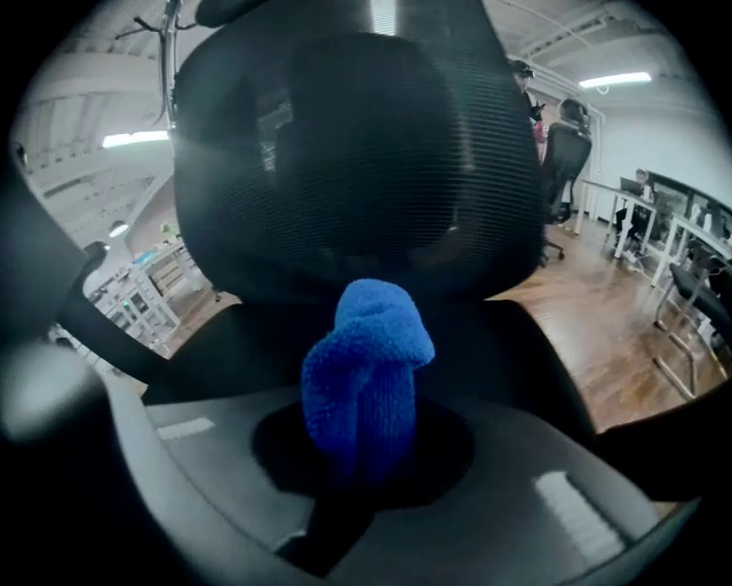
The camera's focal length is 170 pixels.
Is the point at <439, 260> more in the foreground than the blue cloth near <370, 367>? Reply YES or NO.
NO
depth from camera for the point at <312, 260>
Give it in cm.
It's about 19.2 centimeters away.
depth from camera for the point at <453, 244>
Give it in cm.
Around 15.1 centimeters.
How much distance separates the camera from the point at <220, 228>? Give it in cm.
Somewhere near 16.8 centimeters.
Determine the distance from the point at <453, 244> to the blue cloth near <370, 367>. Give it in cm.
13.9 centimeters
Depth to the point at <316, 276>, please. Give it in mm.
Estimated at 212 millimeters.
